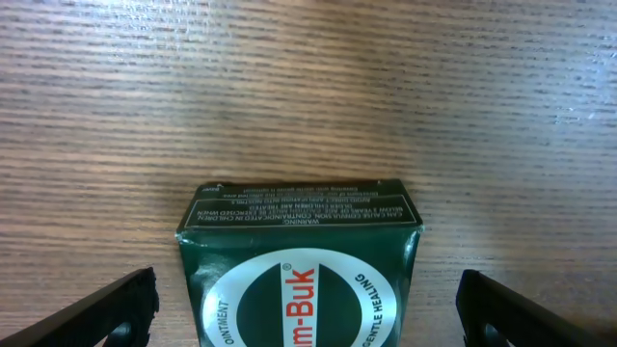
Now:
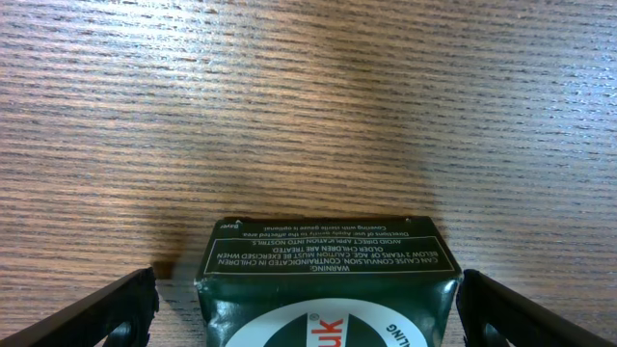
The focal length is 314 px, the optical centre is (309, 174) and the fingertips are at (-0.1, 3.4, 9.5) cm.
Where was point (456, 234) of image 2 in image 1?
[427, 197]
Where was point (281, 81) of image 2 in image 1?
[254, 49]
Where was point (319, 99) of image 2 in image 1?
[291, 66]
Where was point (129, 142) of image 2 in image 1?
[114, 110]
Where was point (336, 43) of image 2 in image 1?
[305, 12]
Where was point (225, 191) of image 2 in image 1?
[206, 157]
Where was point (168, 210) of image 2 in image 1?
[153, 176]
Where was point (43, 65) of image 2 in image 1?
[30, 35]
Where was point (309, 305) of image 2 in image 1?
[281, 255]
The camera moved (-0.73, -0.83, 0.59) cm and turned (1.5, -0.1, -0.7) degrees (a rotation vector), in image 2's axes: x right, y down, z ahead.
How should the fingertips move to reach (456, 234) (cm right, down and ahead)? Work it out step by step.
Same point in image 1: (427, 197)
Lens distortion: small
Corrected for the turn = (427, 197) rotated by (-1.5, 0.1, 0.7) degrees = (428, 207)
Parallax in x = 428 - 456 = -28 px
Pixels from centre = 428 - 309 = 119 px
Depth = (focal length × move right - pixels from centre × move ahead) / parallax = (314 × (-0.73) - 119 × 0.59) / (-28) = (-229.22 - 70.21) / (-28) = -299.43 / (-28) = 10.7 cm
Right of the camera = (x - centre x) × depth / focal length = (456 - 309) × 10.7 / 314 = 5.0 cm
Down from the camera = (y - centre y) × depth / focal length = (234 - 174) × 10.7 / 314 = 2.0 cm
Offset = (right, down, depth) - fingertips = (5.0, 2.0, 10.7) - (-0.1, 3.4, 9.5) = (5.1, -1.4, 1.2) cm
Between the fingers? no
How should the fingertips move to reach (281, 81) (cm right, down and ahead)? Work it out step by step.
Same point in image 1: (254, 49)
Lens distortion: small
Corrected for the turn = (254, 49) rotated by (-1.5, 0.1, 0.7) degrees = (257, 58)
Parallax in x = 257 - 281 = -24 px
Pixels from centre = 257 - 309 = -52 px
Depth = (focal length × move right - pixels from centre × move ahead) / parallax = (314 × (-0.73) - (-52) × 0.59) / (-24) = (-229.22 - (-30.68)) / (-24) = -198.54 / (-24) = 8.3 cm
Right of the camera = (x - centre x) × depth / focal length = (281 - 309) × 8.3 / 314 = -0.7 cm
Down from the camera = (y - centre y) × depth / focal length = (81 - 174) × 8.3 / 314 = -2.5 cm
Offset = (right, down, depth) - fingertips = (-0.7, -2.5, 8.3) - (-0.1, 3.4, 9.5) = (-0.6, -5.9, -1.2) cm
Between the fingers? no
